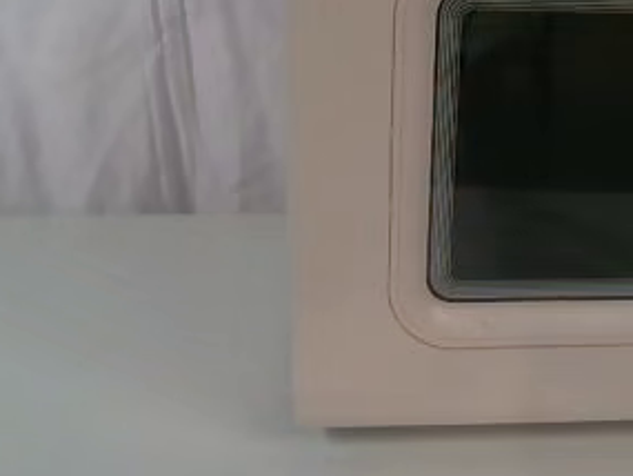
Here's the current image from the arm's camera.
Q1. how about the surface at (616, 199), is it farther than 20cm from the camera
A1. yes

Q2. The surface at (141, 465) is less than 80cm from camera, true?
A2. yes

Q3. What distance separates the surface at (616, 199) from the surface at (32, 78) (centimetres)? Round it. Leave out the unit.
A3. 48

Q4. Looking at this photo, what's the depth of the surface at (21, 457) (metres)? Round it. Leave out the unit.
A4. 0.41

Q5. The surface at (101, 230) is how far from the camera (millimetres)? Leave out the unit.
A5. 630

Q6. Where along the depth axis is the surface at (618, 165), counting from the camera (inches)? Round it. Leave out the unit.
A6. 13

